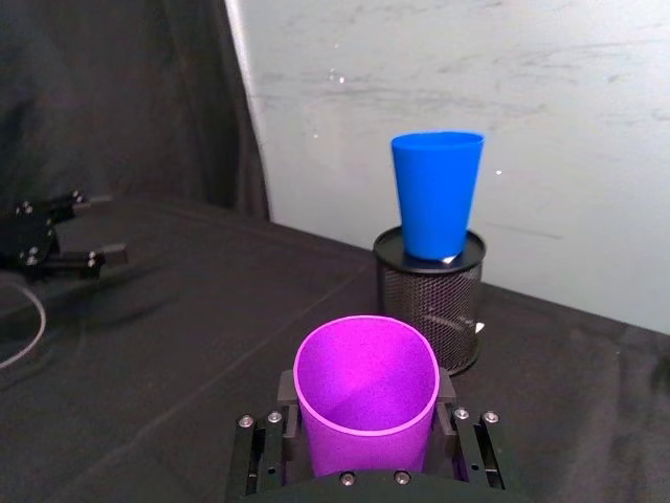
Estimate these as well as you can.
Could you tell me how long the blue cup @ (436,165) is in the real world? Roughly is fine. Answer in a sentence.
The actual length of the blue cup @ (436,165) is close to 97 mm.
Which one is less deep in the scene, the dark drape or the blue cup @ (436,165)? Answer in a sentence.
Between the dark drape and the blue cup @ (436,165), the one that comes first in depth is the blue cup.
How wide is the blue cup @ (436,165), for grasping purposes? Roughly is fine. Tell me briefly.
The blue cup @ (436,165) is roughly 50 mm across.
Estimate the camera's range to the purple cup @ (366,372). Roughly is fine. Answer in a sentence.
Seen from the camera, the purple cup @ (366,372) lies at a depth of 173 mm.
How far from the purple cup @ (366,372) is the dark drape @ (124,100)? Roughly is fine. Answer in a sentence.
distance from the dark drape @ (124,100) to the purple cup @ (366,372) is roughly 834 mm
